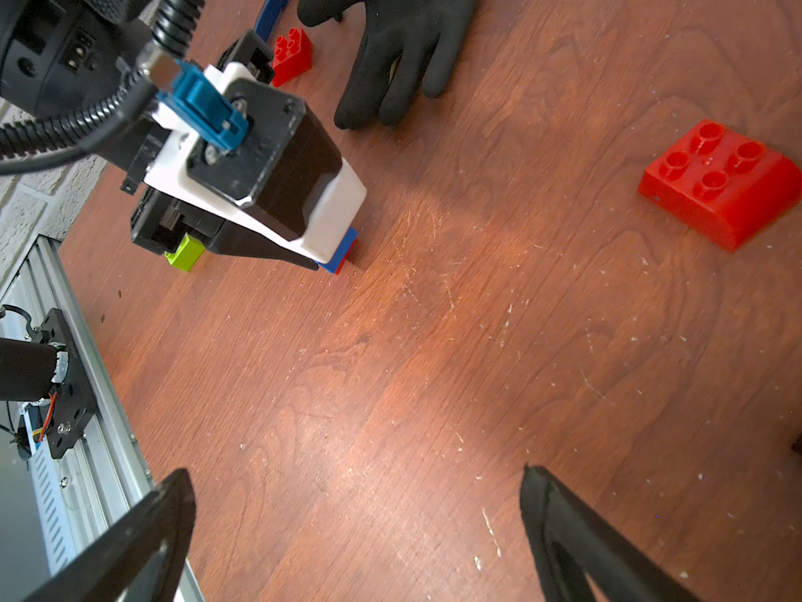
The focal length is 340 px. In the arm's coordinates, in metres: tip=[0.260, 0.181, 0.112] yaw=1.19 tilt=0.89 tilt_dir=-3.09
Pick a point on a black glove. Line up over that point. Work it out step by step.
Black glove: pixel (415, 32)
Spot straight below the gripper: (451, 454)
Error right in the image ~ 0.000 m
Error up in the image ~ 0.272 m
Image right, in the arm's axes = (cos(yaw), sin(yaw)) = (cos(1.19), sin(1.19)) = (0.372, 0.928)
Image up, in the arm's axes = (-sin(yaw), cos(yaw)) = (-0.928, 0.372)
Move = error right * image right + error up * image up = 0.000 * (0.372, 0.928) + 0.272 * (-0.928, 0.372) = (-0.252, 0.101) m
Goal = tip + move = (0.260, 0.181) + (-0.252, 0.101) = (0.008, 0.282) m
Distance to move = sqrt((-0.252)**2 + 0.101**2) = 0.271 m
Lined up to begin with (within 0.02 m)? 0.271 >= 0.02, so no
